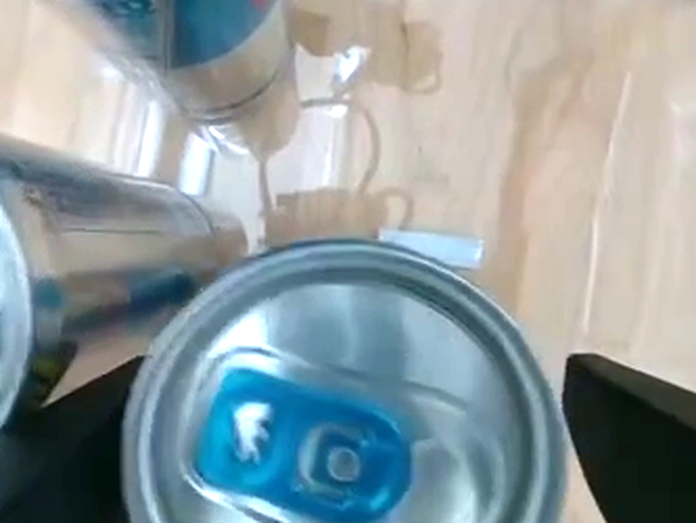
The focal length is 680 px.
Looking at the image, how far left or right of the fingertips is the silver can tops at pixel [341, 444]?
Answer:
Maybe 0.6 centimetres left.
